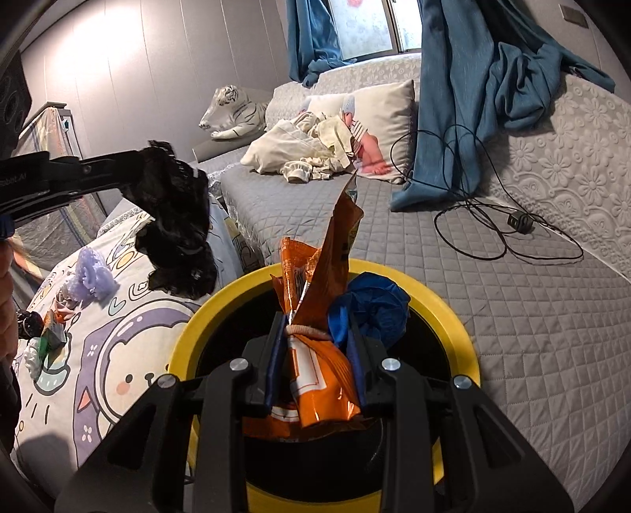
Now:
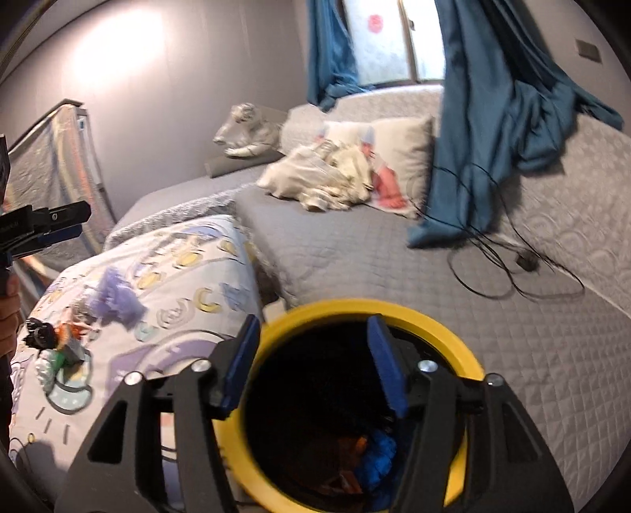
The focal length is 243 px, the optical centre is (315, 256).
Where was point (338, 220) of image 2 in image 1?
[319, 190]
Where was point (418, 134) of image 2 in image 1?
[398, 99]
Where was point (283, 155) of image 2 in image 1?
[265, 131]
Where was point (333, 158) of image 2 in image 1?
[313, 129]
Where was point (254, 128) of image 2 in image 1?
[239, 110]
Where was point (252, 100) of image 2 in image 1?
[236, 83]
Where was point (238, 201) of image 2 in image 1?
[222, 181]
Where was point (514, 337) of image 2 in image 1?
[509, 301]
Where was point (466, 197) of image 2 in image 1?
[451, 158]
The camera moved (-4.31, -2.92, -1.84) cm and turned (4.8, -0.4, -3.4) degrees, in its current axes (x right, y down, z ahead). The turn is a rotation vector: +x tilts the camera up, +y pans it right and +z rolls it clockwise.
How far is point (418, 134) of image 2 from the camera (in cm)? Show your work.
In image 1: (398, 99)
Lens distortion: too large to triangulate
Depth ~ 70.3 cm
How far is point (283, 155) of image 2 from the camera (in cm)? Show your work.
In image 1: (265, 131)
Lens distortion: too large to triangulate
Depth ~ 203.5 cm
